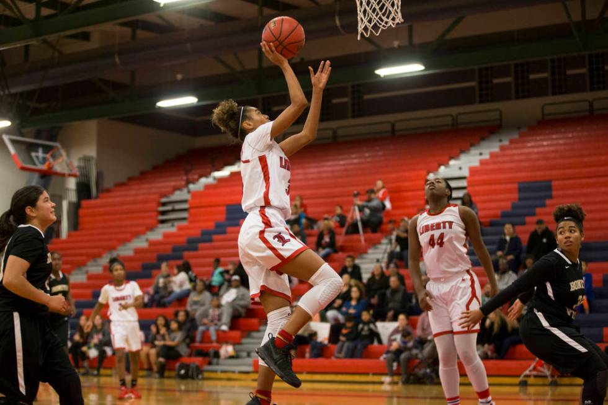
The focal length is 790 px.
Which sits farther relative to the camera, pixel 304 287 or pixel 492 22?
pixel 492 22

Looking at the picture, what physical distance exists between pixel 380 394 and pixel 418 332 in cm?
213

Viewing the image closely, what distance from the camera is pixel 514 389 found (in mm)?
11312

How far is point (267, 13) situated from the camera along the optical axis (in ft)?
74.4

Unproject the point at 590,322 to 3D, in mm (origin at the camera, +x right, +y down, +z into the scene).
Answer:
(4670, 1963, 12836)

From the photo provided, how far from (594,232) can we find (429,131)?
825cm

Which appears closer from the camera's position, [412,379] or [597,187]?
[412,379]

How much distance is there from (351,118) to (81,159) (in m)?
8.67

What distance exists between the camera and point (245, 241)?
17.1 ft

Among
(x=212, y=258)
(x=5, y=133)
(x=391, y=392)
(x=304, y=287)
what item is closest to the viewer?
(x=391, y=392)

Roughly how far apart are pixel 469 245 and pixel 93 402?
880 centimetres

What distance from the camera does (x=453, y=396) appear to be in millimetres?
6375

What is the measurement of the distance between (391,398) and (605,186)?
29.1 feet

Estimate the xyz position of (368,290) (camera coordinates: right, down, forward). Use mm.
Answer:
(1168, 1602, 14312)

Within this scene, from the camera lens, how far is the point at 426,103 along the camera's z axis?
23719 mm

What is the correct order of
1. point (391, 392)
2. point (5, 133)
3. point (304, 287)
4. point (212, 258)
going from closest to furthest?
point (391, 392) < point (304, 287) < point (212, 258) < point (5, 133)

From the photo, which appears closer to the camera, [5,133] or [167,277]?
[167,277]

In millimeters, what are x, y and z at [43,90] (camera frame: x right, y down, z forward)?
(-7971, -3431, 24047)

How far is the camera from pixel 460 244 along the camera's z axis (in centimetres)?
649

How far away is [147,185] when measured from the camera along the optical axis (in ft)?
81.6

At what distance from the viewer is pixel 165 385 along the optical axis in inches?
519

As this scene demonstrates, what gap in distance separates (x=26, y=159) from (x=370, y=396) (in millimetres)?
13936

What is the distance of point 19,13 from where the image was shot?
1554 centimetres
